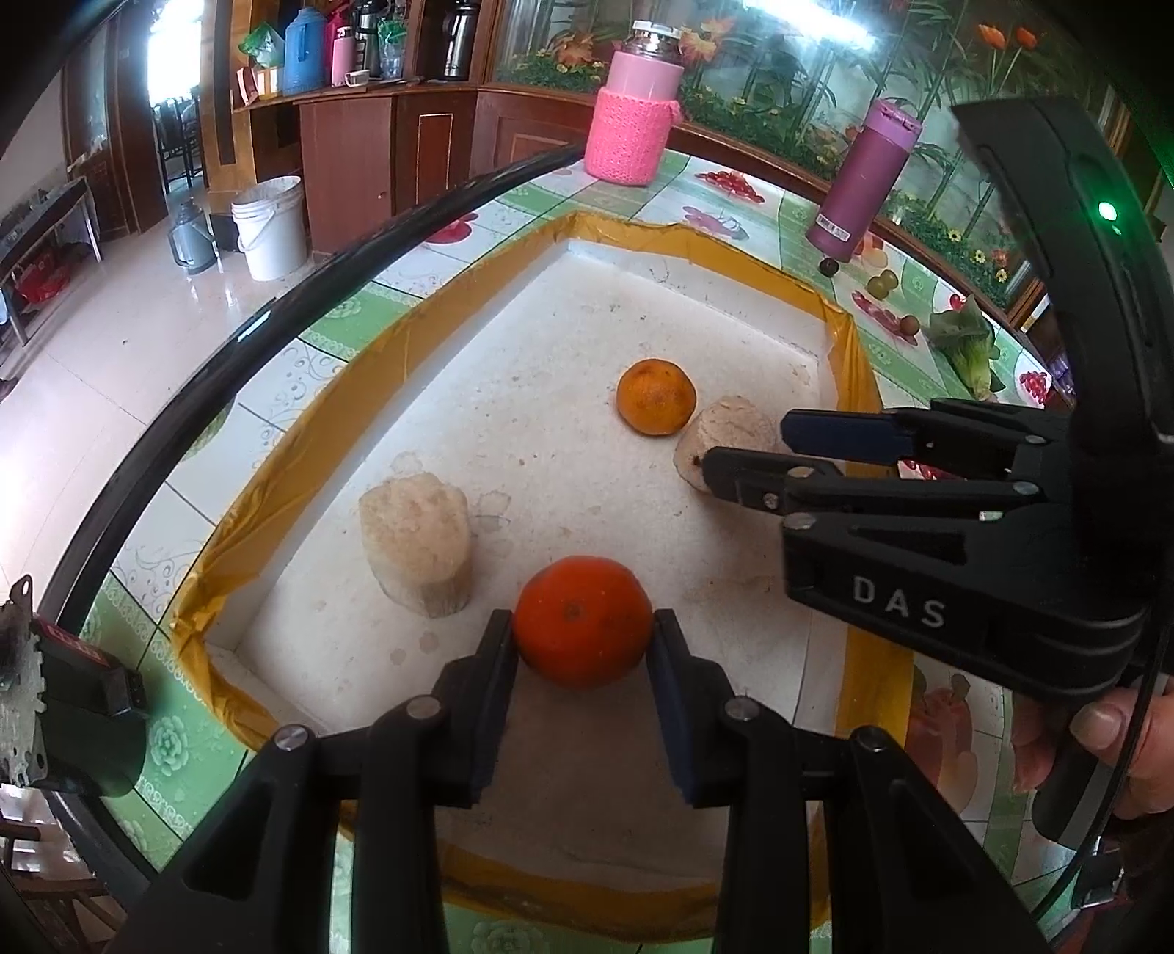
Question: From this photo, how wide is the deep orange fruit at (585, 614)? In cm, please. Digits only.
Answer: 3.4

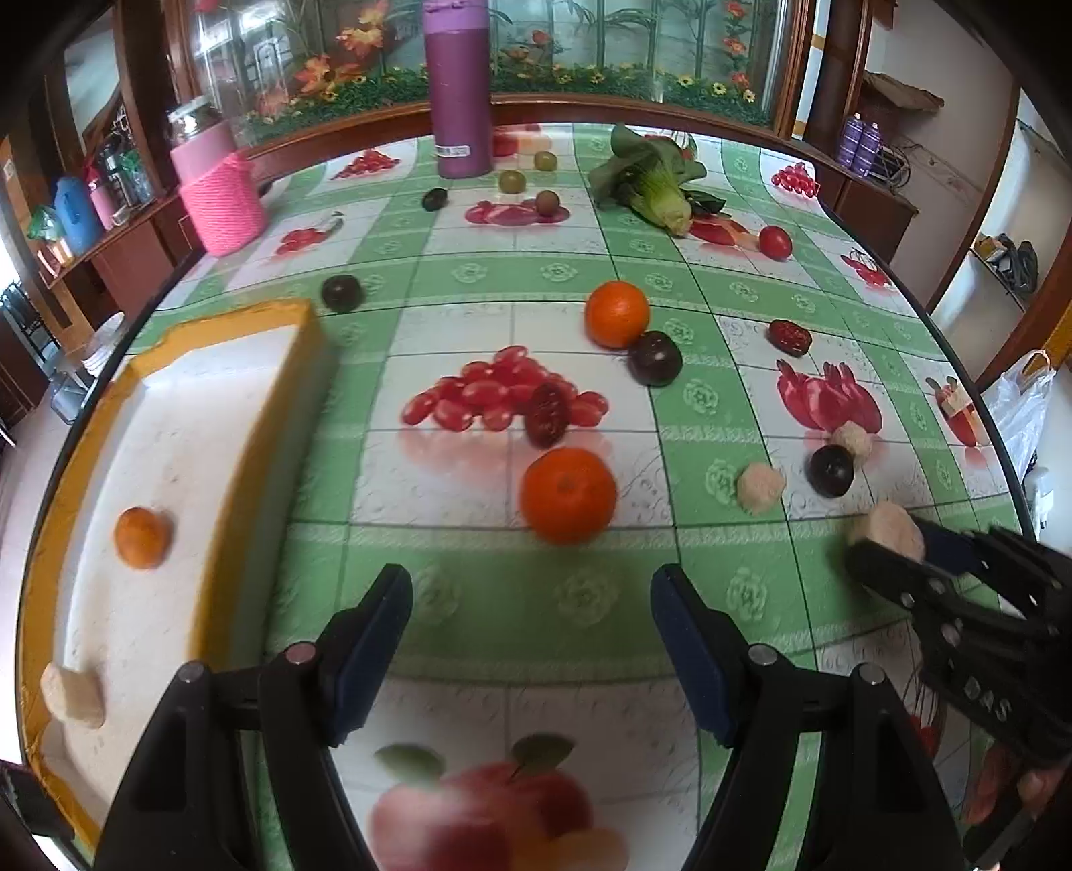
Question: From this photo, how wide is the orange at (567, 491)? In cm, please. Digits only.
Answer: 3.4

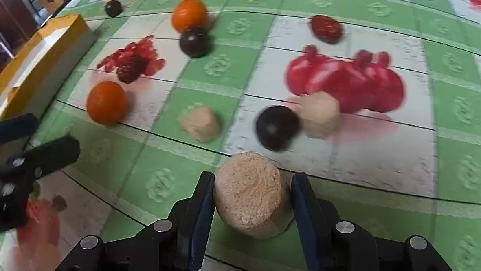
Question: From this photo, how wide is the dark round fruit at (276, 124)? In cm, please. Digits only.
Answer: 2.3

